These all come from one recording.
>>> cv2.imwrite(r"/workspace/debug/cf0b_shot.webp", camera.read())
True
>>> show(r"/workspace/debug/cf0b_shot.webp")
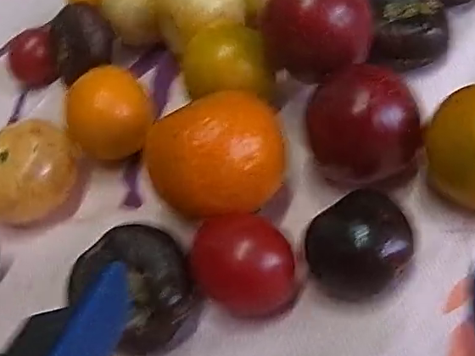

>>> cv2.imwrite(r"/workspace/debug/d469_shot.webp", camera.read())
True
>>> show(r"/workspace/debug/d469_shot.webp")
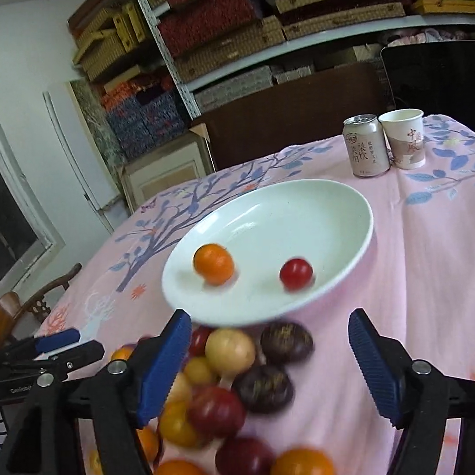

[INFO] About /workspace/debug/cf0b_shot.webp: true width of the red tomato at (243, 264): 3.0 centimeters
